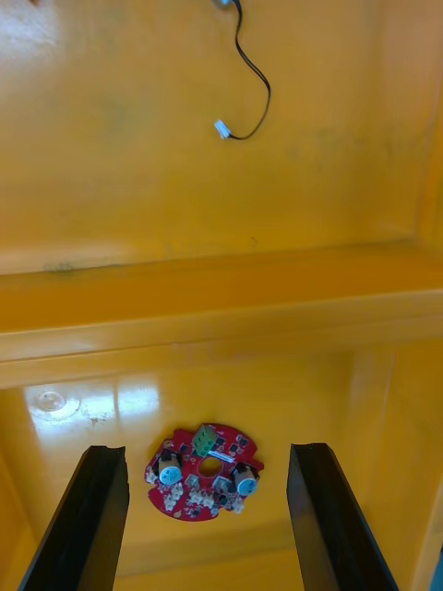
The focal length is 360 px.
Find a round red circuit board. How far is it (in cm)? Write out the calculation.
Position in the image: (177, 475)
Endpoints: (150, 483), (258, 460)
Size in pixels = sqrt((258 - 150)^2 + (483 - 460)^2) = 110 px
Physical size: about 8.7 cm
Depth = focal length * physical size / size in pixels = 360 * 8.7 / 110 = 28.5 cm
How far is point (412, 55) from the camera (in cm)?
19.5
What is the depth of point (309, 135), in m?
0.20
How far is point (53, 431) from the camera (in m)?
0.27
